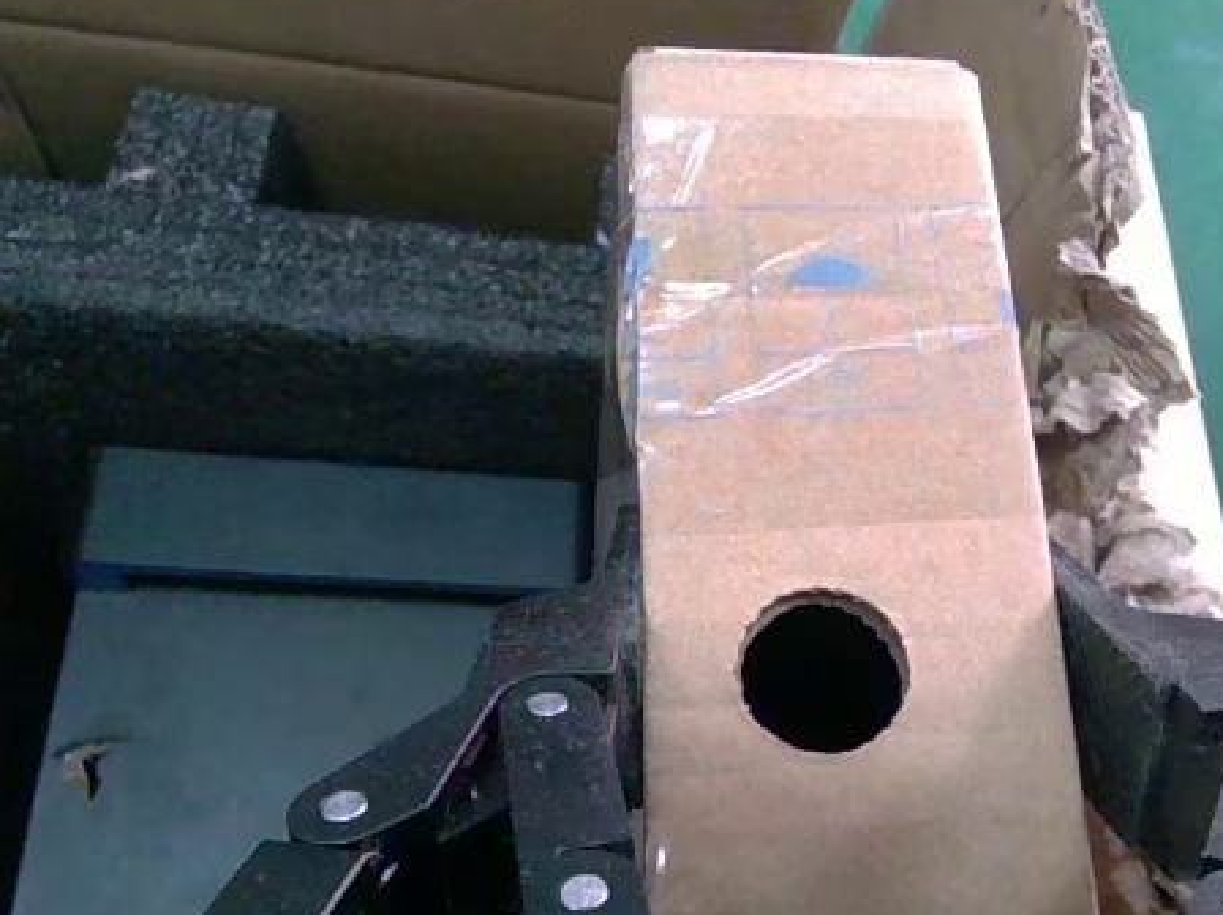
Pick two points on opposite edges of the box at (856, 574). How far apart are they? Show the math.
True size ≈ 4.9 cm
Edges: (644, 600), (1044, 552)
Size in pixels = √((1044 − 644)² + (600 − 552)²) = 403 px
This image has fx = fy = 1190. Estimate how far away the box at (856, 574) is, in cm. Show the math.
Depth = focal length × true size ÷ size in pixels = 1190 × 4.9 ÷ 403 = 14.5 cm
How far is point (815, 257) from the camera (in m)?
0.155
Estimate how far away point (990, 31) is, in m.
0.278
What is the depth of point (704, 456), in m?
0.145
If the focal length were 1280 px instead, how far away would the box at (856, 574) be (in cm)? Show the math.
Depth = focal length × true size ÷ size in pixels = 1280 × 4.9 ÷ 403 = 15.6 cm
